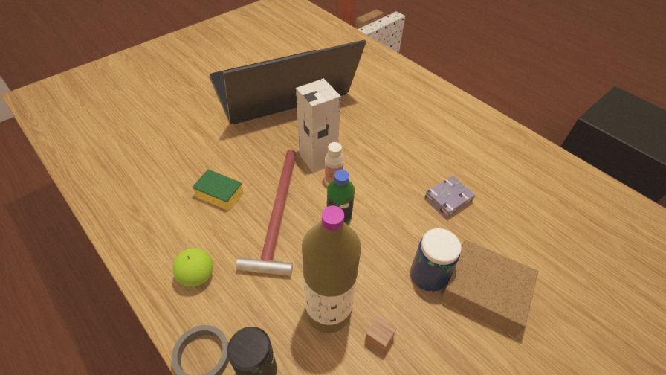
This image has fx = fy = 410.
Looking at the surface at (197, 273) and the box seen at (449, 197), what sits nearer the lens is the surface at (197, 273).
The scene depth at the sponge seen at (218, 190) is 0.916 metres.
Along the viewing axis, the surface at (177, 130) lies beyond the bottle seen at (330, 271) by 0.515 metres.
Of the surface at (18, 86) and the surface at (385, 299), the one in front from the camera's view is the surface at (385, 299).
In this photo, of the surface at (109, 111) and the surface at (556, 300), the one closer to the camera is the surface at (556, 300).
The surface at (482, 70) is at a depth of 2.426 metres.
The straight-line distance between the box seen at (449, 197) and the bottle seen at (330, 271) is 0.456 metres.
